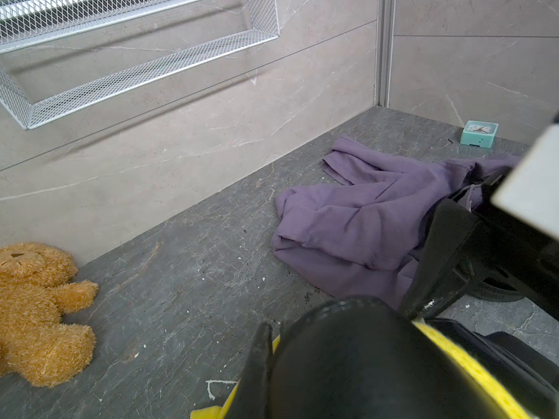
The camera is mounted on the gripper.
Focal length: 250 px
Which is at a greater distance from the camera, point (x=66, y=0) or point (x=206, y=134)?
[A] point (x=66, y=0)
[B] point (x=206, y=134)

[B]

How far are point (x=236, y=120) and point (x=206, y=134) from each other?
[A] 46 millimetres
[B] 81 millimetres

[B]

Guess how far point (x=233, y=88) is from the lens.
[A] 583 millimetres
[B] 395 millimetres
[C] 859 millimetres

[A]

Point (x=345, y=32) to point (x=66, y=0), how far?
[A] 621 millimetres
[B] 354 millimetres

[A]

Estimate depth: point (x=345, y=32).
[A] 321 millimetres
[B] 685 millimetres
[C] 1463 millimetres

[B]

What distance separates point (x=236, y=120) from the camera?
[A] 964 millimetres
[B] 616 millimetres

[B]

